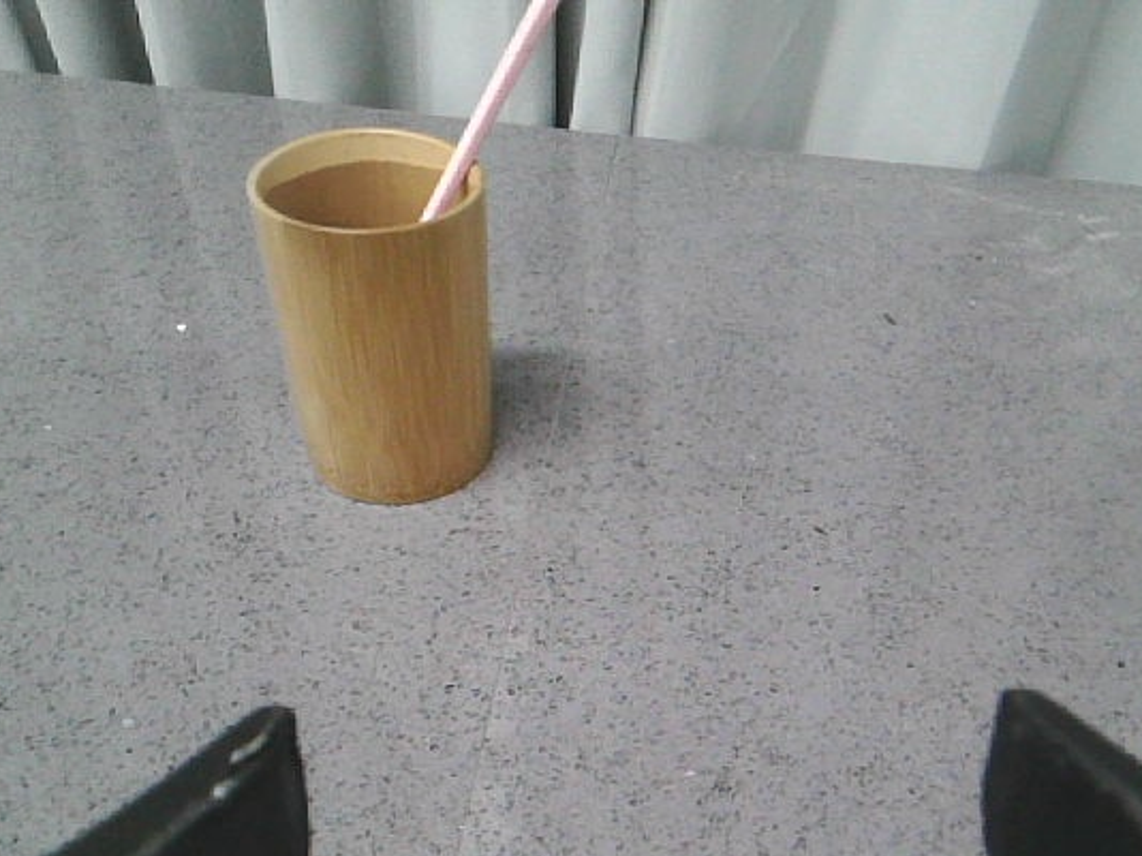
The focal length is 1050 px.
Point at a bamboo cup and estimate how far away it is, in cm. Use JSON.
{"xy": [381, 294], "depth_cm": 36.6}
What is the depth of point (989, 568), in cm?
43.8
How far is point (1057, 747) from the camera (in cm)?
9.9
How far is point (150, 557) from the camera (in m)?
0.411
